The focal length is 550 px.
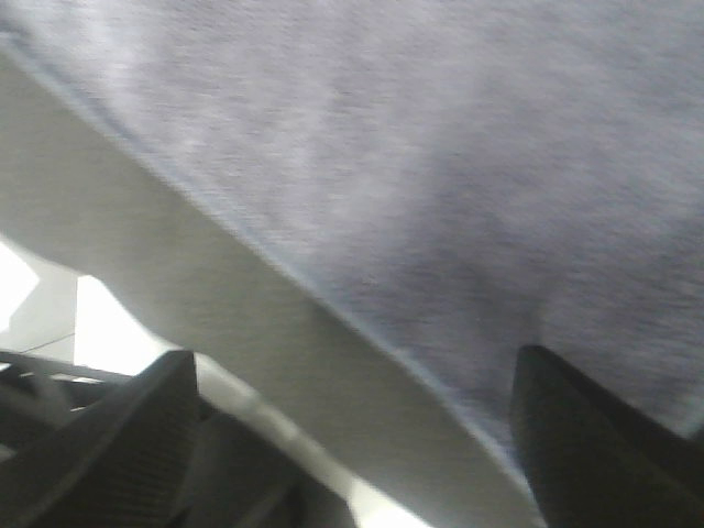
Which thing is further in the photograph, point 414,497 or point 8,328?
point 8,328

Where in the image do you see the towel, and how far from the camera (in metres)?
(440, 165), 0.123 metres

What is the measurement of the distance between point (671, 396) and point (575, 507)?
0.042m

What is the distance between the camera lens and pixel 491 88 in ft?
0.367

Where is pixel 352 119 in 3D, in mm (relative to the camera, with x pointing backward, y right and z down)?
(-129, 0, -29)

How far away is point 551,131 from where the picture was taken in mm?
110

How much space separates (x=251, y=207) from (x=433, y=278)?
55mm

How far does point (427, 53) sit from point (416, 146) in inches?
0.78

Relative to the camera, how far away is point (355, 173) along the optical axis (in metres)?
0.133

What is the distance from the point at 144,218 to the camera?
17.4cm

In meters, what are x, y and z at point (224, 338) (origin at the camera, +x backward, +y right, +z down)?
(-0.178, -0.041, 0.030)

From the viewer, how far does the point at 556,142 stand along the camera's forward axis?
11.0 centimetres

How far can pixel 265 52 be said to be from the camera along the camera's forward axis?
0.437ft

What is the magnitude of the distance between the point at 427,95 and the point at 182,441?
87 millimetres

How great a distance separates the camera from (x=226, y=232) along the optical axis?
0.161 meters

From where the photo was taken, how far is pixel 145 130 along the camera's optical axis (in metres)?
0.161

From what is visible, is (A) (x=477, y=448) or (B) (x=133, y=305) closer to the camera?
(A) (x=477, y=448)

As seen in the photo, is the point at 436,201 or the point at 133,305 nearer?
the point at 436,201
